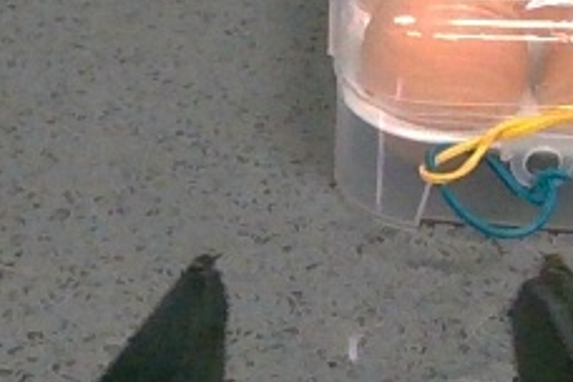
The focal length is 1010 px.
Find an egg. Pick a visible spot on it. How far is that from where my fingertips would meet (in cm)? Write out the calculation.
Where the fingertips would meet: at (361, 292), depth ≈ 10.2 cm
Egg: at (441, 51), depth ≈ 23.5 cm
Ahead = object depth − fingertip depth = 23.5 − 10.2 = 13.3 cm
Right of the fingertips ≈ 3.0 cm
Down from the fingertips ≈ -2.8 cm
Total distance = √(ahead² + right² + down²) = √(13.3² + 3.0² + (-2.8)²) = 13.9 cm
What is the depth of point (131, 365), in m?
0.081
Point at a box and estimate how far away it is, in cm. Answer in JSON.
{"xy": [536, 8], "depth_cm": 23.5}
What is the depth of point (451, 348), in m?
0.223
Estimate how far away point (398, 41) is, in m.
0.241
